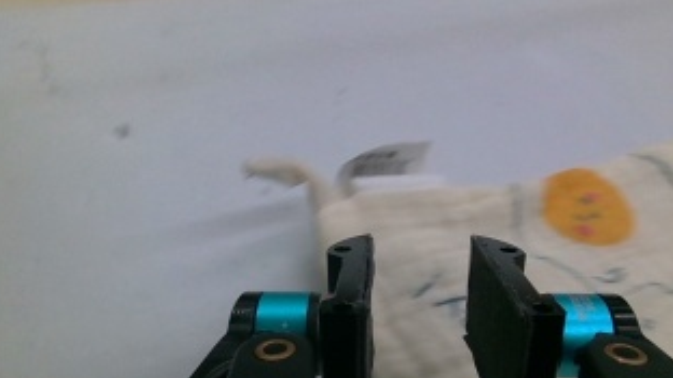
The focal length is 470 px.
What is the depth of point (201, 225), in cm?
14.7
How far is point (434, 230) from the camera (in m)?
0.153
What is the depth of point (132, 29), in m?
0.205
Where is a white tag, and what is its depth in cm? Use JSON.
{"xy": [382, 160], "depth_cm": 17.4}
